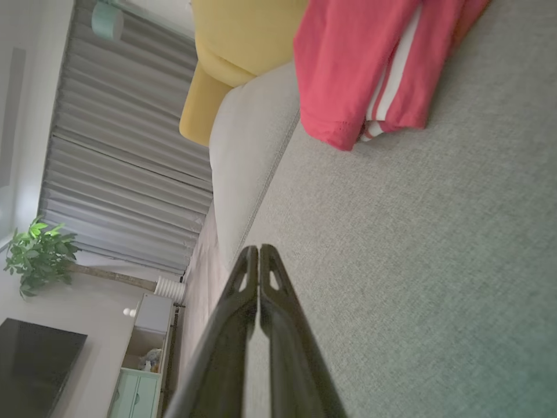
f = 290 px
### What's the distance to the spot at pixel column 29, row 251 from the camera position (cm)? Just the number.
272.1

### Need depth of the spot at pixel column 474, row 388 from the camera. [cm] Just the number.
11.4

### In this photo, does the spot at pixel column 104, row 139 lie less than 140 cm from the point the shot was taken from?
no

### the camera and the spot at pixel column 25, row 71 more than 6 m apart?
no

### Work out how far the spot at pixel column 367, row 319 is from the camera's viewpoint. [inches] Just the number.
6.6

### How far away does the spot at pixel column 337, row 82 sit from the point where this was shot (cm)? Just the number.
23.1

